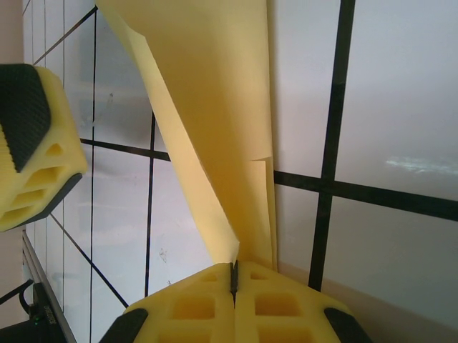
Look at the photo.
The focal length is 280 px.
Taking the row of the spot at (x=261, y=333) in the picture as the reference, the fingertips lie above it.
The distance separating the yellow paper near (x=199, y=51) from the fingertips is 82 mm.
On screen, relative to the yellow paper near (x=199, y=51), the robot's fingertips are lower.
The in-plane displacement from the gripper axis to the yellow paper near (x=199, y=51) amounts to 13 mm to the left and 66 mm up.
